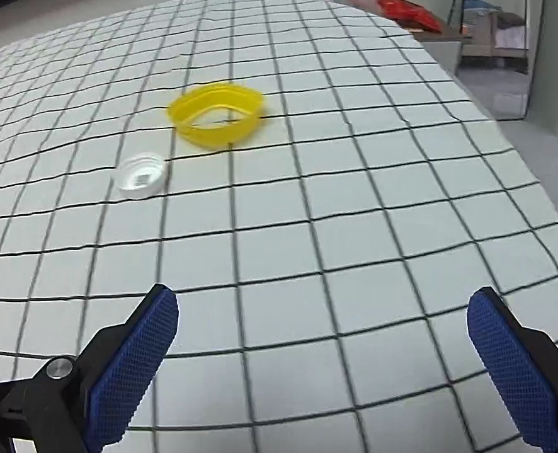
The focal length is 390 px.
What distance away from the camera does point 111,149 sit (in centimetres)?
29.9

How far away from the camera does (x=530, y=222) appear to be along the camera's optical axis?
0.707 ft

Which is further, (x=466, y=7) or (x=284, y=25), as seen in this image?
(x=466, y=7)

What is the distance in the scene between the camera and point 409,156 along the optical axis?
266mm

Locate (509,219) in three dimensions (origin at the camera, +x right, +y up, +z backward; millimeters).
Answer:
(148, 1, -219)

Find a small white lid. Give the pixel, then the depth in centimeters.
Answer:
[142, 175], 27.2 centimeters

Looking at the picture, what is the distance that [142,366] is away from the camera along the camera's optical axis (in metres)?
0.092

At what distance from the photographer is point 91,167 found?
28.6 centimetres

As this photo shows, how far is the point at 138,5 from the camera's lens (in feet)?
3.966

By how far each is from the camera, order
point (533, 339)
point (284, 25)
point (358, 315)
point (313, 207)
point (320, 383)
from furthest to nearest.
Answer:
point (284, 25) → point (313, 207) → point (358, 315) → point (320, 383) → point (533, 339)

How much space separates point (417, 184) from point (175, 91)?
0.246m

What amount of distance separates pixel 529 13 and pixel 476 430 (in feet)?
5.620

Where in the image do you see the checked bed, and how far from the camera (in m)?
(324, 216), 0.236 m

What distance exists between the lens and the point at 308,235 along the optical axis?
0.228 metres

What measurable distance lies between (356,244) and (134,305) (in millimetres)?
132

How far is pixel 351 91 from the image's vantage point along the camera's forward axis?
0.329 metres

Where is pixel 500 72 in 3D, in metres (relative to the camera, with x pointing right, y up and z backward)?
(0.943, 0.647, -1.361)

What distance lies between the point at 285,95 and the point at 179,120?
0.324 feet

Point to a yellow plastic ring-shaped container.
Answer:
[216,120]

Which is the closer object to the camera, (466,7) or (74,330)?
(74,330)
